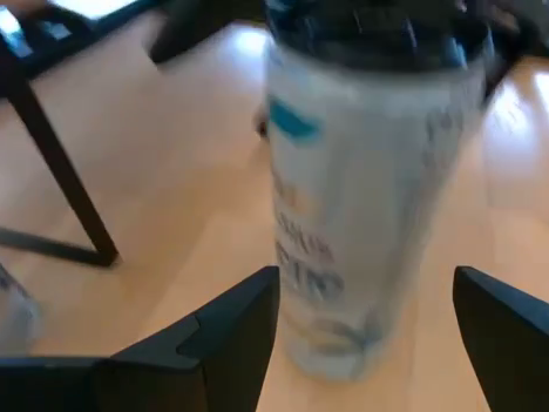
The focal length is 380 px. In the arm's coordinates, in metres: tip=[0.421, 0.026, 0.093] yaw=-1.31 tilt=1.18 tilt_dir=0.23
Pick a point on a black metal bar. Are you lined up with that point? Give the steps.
Black metal bar: pixel (69, 181)
Spot straight below the gripper: (337, 410)
Offset right in the picture ≈ -0.131 m
Offset up in the picture ≈ 0.072 m
Picture right, in the arm's axes = (cos(yaw), sin(yaw)) = (cos(-1.31), sin(-1.31)) = (0.258, -0.966)
Picture up, in the arm's axes = (-sin(yaw), cos(yaw)) = (0.966, 0.258)
Move = offset right * picture right + offset up * picture up = -0.131 * (0.258, -0.966) + 0.072 * (0.966, 0.258) = (0.036, 0.145) m
Goal = tip + move = (0.421, 0.026) + (0.036, 0.145) = (0.457, 0.171) m
Distance to move = sqrt(0.036^2 + 0.145^2) = 0.149 m
Lined up (within 0.02 m)? 0.149 >= 0.02, so no
